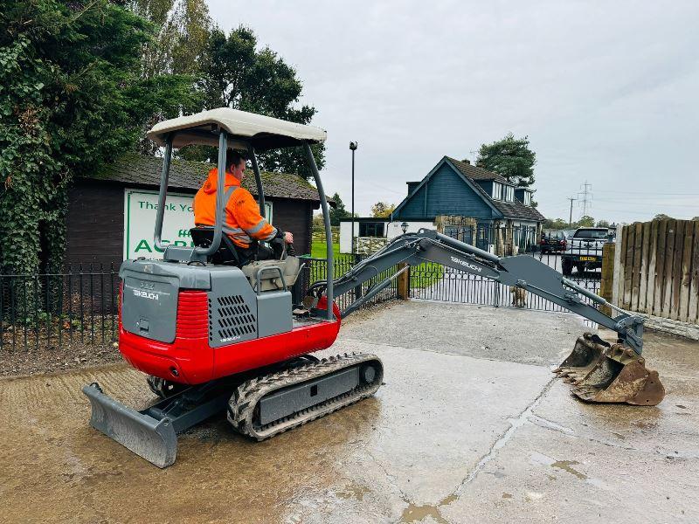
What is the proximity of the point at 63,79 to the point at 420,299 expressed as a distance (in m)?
8.88

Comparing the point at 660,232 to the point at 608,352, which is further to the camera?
the point at 660,232

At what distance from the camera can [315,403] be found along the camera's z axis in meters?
4.82

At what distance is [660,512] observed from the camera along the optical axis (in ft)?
11.1

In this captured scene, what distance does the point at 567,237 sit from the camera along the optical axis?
31.1 m

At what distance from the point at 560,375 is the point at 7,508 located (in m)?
5.76

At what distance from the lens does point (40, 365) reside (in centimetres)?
632

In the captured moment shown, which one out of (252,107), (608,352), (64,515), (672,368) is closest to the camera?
(64,515)

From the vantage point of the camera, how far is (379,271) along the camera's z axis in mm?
5945

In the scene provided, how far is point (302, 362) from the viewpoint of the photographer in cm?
517

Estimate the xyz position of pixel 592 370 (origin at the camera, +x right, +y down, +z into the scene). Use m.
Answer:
(2.84, 1.27, 5.95)

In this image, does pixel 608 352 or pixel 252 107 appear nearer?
pixel 608 352

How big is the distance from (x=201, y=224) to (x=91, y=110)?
18.8 ft

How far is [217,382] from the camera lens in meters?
4.57

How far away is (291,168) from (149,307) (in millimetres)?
23818

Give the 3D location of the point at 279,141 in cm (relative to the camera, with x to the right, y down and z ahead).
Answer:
(-70, -120, 503)

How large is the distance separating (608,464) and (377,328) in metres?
5.41

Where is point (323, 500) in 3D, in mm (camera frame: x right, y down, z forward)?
(-176, 1632, 3475)

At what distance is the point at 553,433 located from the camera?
465cm

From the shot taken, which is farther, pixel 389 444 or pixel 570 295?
pixel 570 295

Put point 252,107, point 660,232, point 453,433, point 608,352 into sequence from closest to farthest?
point 453,433, point 608,352, point 660,232, point 252,107

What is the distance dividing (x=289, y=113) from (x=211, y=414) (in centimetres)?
2575

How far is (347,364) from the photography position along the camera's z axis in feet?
16.5
